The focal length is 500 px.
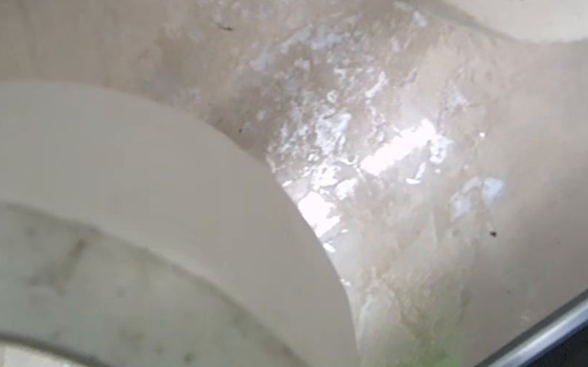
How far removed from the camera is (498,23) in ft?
0.472

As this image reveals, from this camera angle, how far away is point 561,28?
146 millimetres

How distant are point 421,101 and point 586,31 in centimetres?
6.0

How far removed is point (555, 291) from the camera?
0.218 m

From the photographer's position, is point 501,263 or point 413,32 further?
point 501,263

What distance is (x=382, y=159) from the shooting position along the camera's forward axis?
7.61 inches

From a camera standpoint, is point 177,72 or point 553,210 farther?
point 553,210

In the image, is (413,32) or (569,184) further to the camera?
(569,184)

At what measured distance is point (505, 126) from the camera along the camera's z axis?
0.633 ft

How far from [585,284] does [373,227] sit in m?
0.100

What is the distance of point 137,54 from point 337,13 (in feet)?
0.238

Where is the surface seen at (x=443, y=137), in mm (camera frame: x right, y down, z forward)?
(59, -18, 192)

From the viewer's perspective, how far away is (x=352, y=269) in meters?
0.208

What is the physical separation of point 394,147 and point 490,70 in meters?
0.046

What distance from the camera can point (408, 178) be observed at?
197 mm

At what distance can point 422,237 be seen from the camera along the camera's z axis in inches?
8.08

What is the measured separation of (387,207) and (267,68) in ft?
0.231

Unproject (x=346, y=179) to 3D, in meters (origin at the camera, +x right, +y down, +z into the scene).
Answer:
(0.021, -0.002, 0.195)

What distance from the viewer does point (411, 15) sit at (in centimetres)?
17.7

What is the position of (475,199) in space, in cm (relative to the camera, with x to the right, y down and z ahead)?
(7.4, 0.6, 20.2)

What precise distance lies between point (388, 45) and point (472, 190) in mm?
66
